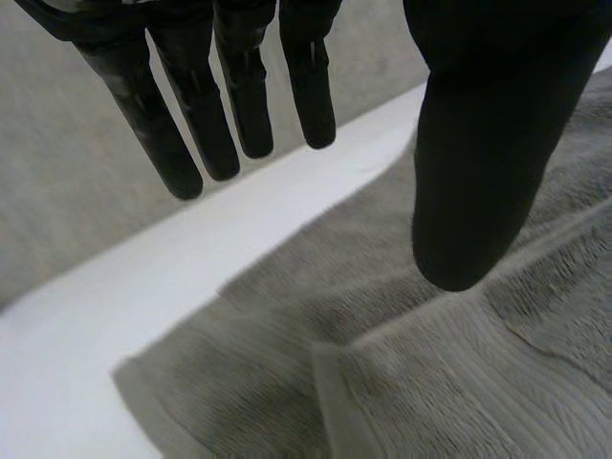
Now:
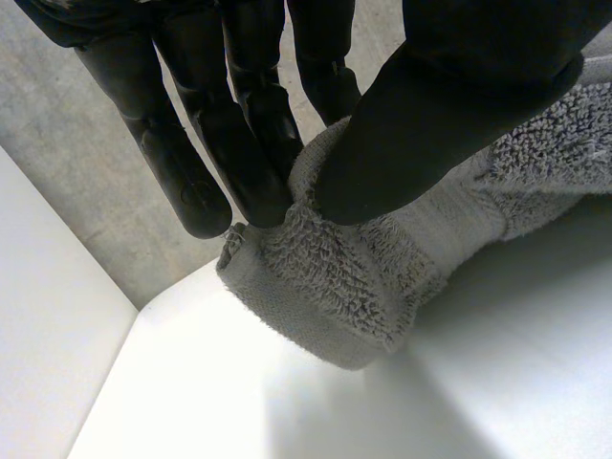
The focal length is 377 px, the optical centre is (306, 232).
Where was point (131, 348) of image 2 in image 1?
out of view
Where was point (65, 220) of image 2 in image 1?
out of view
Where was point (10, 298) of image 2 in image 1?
out of view
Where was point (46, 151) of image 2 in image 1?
out of view
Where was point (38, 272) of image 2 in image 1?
out of view
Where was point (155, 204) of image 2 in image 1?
[22, 197]
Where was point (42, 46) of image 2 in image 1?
out of view
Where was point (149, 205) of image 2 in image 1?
[15, 198]
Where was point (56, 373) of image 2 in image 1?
out of view
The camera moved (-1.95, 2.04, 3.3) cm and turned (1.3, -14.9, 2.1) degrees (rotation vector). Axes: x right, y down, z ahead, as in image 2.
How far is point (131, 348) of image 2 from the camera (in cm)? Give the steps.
In image 1: out of view, so can't triangulate
Depth: about 50.0 cm
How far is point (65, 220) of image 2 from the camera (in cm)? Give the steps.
In image 1: out of view, so can't triangulate
Depth: about 57.5 cm
